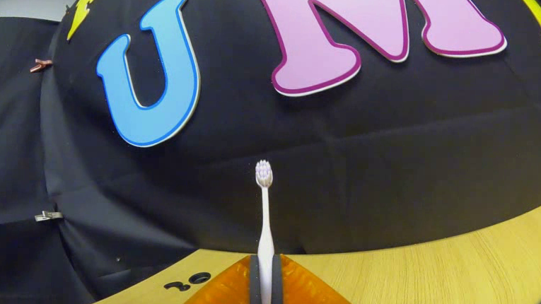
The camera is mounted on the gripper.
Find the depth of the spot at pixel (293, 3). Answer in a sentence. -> The distance between the lens and the spot at pixel (293, 3) is 26.2 centimeters.
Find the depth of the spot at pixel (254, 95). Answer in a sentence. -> The distance between the lens and the spot at pixel (254, 95) is 32.8 centimeters.
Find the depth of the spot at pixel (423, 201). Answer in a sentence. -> The distance between the lens and the spot at pixel (423, 201) is 28.1 centimeters.
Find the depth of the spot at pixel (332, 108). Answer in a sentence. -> The distance between the lens and the spot at pixel (332, 108) is 29.4 centimeters.
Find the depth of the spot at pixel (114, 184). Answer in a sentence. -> The distance between the lens and the spot at pixel (114, 184) is 52.8 centimeters.
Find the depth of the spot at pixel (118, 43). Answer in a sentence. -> The distance between the lens and the spot at pixel (118, 43) is 39.0 centimeters.
